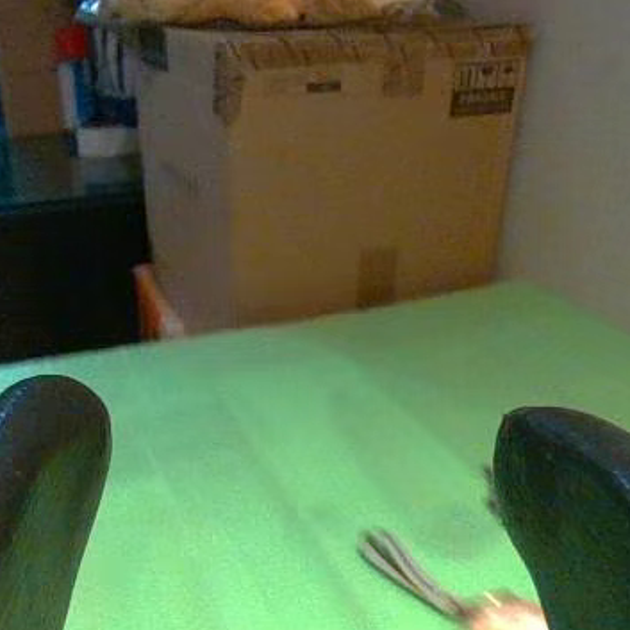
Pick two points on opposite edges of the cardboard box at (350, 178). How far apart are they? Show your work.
Real span ≈ 42.1 cm
Edge pixels: (145, 180), (506, 178)
Span in the image = sqrt((506 - 145)^2 + (180 - 178)^2) = 361 px
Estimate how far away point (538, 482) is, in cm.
9.3
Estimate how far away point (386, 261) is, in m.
0.76
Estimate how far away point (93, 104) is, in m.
1.24
